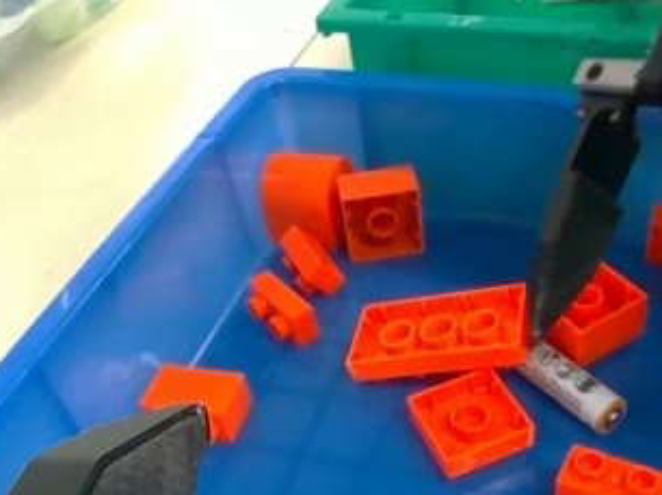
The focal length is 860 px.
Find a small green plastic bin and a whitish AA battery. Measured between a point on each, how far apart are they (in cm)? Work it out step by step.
Small green plastic bin: pixel (394, 24), depth ≈ 33.3 cm
Whitish AA battery: pixel (548, 370), depth ≈ 27.6 cm
Difference in the image plane ≈ 14.5 cm
Depth difference = 33.3 - 27.6 = 5.7 cm
Distance = sqrt(difference in the image plane^2 + depth difference^2) = sqrt(14.5^2 + 5.7^2) = 15.6 cm
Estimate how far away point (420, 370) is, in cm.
28.2
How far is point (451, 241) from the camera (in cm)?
34.3
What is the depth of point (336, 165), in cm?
33.2
